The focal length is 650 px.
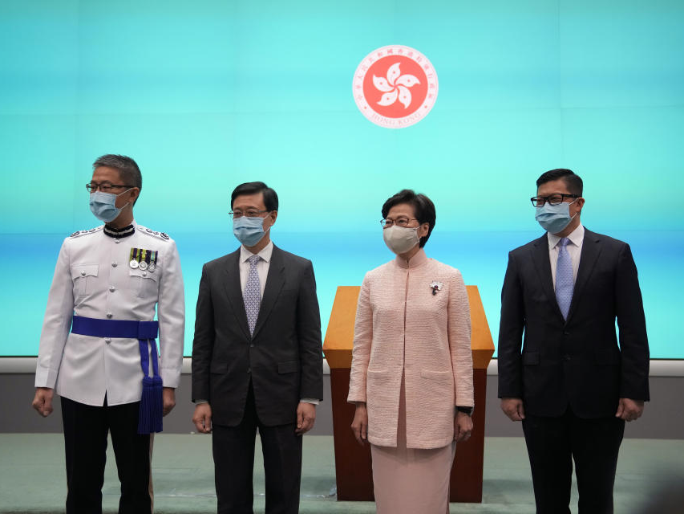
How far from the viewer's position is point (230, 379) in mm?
2627

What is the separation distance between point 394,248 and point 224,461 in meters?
1.10

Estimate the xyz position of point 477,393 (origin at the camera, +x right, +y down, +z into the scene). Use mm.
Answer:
(671, 677, 3235)

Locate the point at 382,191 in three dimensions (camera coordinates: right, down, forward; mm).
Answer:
(328, -535, 5339)

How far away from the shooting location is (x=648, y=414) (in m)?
5.12

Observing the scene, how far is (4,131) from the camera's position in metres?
5.49

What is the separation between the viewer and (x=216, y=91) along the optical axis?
5428mm

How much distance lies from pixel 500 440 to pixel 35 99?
475 cm

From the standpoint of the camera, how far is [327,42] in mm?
5386

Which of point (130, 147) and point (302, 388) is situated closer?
point (302, 388)

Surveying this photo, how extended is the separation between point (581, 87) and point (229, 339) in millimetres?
3923

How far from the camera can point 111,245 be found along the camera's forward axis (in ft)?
8.99

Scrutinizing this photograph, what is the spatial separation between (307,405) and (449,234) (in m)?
2.94

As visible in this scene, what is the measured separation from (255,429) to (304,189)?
2.96 metres

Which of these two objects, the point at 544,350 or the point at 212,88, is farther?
the point at 212,88

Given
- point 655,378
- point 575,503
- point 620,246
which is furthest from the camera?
point 655,378

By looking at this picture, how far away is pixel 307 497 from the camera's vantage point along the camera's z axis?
12.1 feet

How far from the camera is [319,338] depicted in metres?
2.75

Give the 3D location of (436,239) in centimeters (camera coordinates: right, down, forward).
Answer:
(77, -14, 531)

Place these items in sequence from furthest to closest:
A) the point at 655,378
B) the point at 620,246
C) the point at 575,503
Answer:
the point at 655,378
the point at 575,503
the point at 620,246

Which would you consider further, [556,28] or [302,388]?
[556,28]

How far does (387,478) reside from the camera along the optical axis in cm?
253

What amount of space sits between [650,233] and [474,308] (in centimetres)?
256
